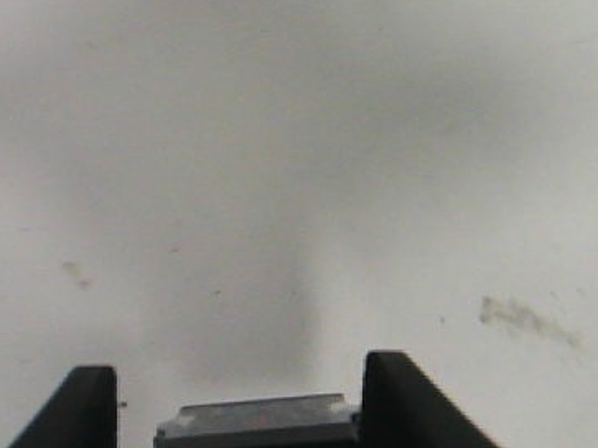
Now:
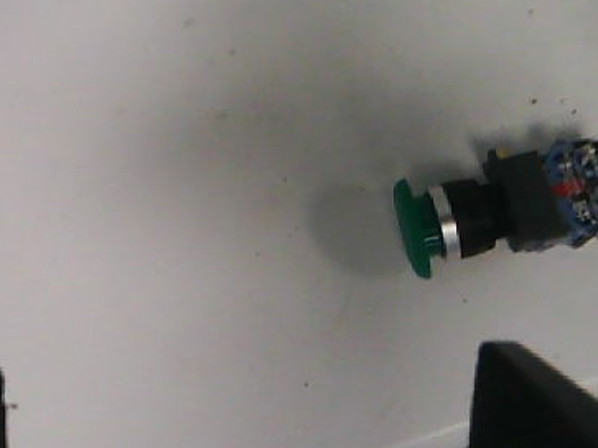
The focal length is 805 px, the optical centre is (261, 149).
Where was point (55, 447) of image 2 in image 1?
out of view
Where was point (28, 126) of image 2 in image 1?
out of view
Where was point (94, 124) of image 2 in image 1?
out of view
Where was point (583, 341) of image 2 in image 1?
out of view
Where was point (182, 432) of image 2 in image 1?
out of view
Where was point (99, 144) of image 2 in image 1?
out of view
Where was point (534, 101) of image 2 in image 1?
out of view
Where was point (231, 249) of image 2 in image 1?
out of view
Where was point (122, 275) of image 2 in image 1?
out of view
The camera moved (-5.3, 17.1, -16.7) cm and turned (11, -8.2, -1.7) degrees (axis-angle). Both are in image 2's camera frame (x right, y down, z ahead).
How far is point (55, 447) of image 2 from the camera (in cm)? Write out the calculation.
In image 1: out of view, so can't triangulate
Estimated depth ≈ 32.7 cm
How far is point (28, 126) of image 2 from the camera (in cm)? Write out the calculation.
In image 1: out of view, so can't triangulate
Estimated depth ≈ 36.4 cm
